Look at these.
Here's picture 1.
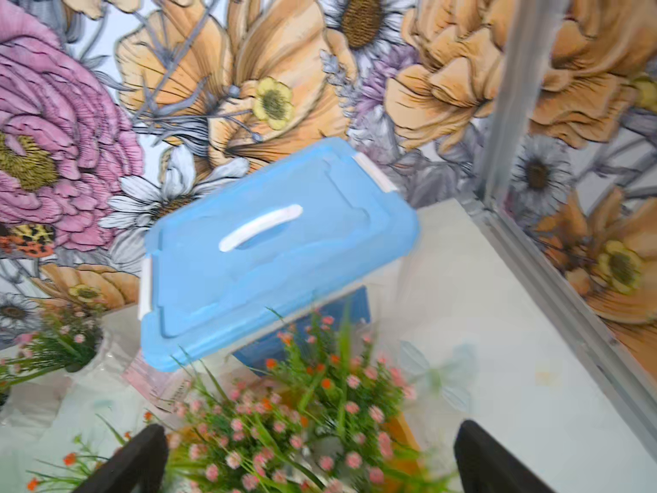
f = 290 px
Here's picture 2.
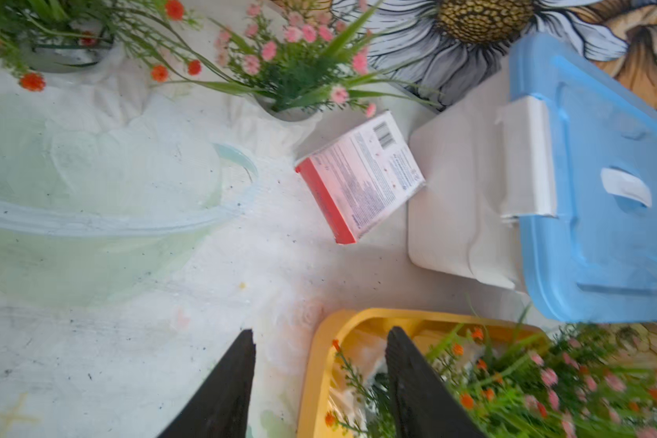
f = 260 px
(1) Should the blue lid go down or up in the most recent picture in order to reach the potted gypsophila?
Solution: down
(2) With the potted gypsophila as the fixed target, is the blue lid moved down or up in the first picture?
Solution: down
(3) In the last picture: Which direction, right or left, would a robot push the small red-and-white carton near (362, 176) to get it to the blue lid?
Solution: right
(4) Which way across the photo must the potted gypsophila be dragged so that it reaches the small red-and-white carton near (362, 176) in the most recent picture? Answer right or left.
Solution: left
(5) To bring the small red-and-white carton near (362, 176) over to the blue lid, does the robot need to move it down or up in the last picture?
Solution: down
